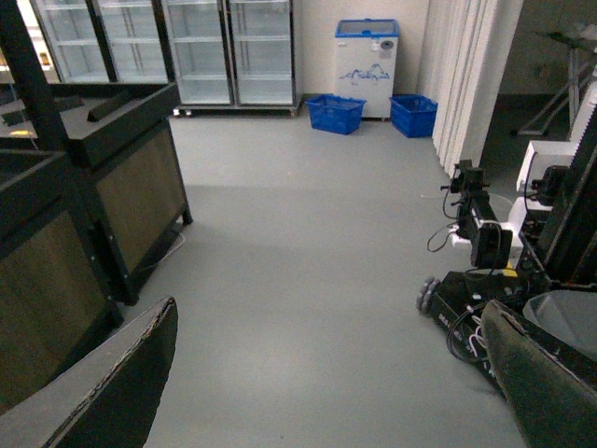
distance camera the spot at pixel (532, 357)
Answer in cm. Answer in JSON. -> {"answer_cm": 8.1}
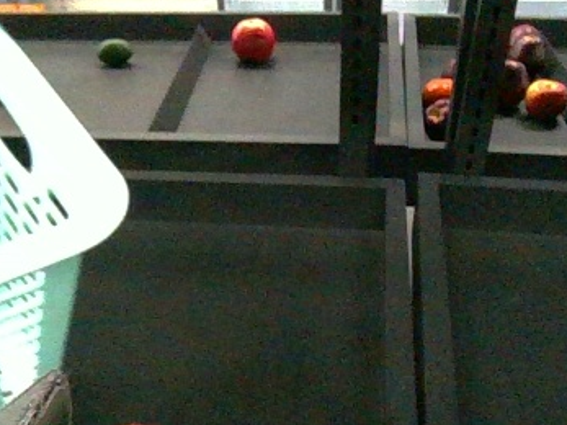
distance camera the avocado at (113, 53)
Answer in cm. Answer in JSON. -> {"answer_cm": 144.7}
